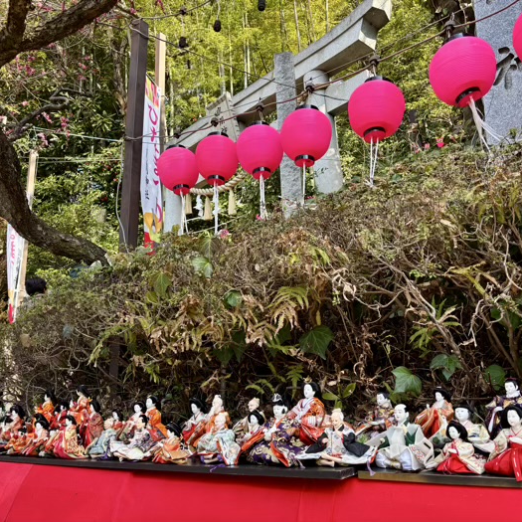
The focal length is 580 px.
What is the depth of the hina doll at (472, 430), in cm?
277.7
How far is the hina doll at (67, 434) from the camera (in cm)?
432.0
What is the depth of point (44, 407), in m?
4.996
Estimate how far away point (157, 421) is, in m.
4.066
